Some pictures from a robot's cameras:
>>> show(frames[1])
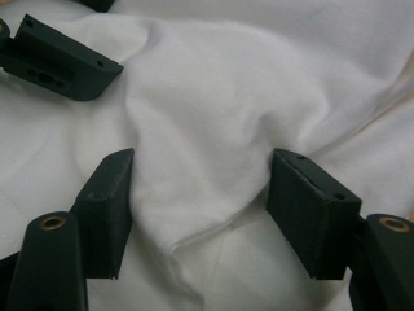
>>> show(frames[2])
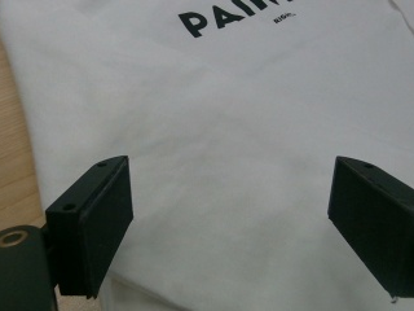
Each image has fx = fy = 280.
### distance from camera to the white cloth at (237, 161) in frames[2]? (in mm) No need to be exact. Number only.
142

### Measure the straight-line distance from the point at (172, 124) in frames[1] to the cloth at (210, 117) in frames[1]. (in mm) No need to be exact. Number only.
14

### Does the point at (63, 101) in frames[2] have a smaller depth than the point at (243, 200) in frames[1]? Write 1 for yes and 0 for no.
0

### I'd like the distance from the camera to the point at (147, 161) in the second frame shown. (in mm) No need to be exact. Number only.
141

